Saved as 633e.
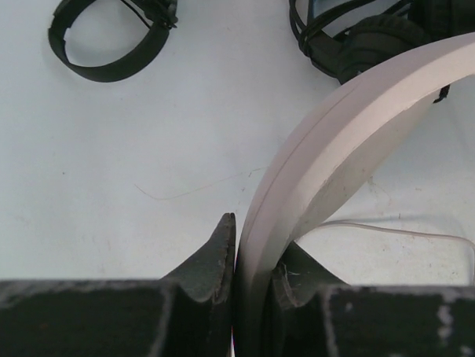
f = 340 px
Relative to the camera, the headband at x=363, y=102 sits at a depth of eight centimetres.
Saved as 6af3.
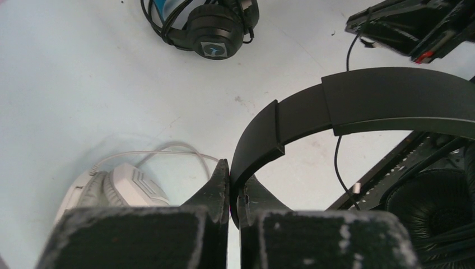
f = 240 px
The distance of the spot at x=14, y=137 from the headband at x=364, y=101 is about fifty-eight centimetres.
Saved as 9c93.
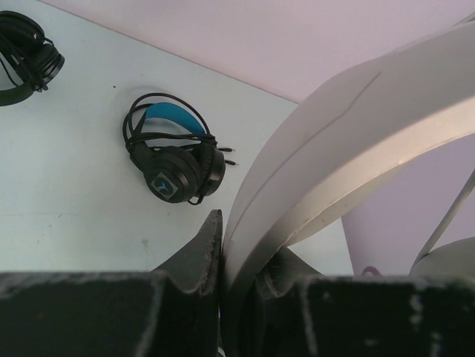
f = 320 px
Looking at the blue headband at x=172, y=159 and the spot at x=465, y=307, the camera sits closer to the spot at x=465, y=307.
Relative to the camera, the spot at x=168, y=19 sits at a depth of sixty-five centimetres.
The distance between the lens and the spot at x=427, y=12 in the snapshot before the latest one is twenty-four centimetres.
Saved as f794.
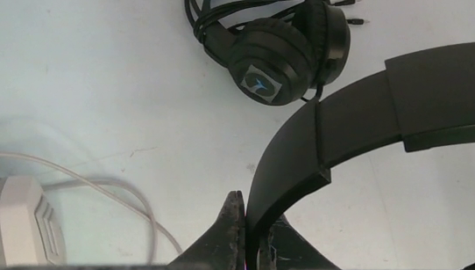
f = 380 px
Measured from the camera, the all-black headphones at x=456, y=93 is seven centimetres away.
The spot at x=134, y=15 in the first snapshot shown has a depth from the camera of forty-four centimetres.
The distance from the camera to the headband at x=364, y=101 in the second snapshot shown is seven centimetres.
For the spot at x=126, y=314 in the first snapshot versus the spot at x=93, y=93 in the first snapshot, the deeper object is the spot at x=93, y=93 in the first snapshot.
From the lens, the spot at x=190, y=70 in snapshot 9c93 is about seventy-six centimetres away.
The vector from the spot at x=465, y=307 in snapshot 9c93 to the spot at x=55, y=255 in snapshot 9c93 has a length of fifty-two centimetres.
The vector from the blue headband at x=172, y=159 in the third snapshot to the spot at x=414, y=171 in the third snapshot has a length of sixty-five centimetres.
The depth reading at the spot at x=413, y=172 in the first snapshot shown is thirty-seven centimetres.
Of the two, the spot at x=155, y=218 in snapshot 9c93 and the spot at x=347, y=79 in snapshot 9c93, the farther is the spot at x=155, y=218 in snapshot 9c93.
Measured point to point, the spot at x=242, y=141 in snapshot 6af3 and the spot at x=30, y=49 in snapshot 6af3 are fifty-six centimetres apart.
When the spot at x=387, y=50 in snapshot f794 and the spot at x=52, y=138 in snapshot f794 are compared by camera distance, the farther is the spot at x=387, y=50 in snapshot f794.
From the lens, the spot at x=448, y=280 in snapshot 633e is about thirty-five centimetres away.
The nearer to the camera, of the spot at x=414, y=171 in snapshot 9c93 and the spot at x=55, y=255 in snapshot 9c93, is the spot at x=55, y=255 in snapshot 9c93.
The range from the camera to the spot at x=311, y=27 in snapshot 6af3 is forty-nine centimetres.
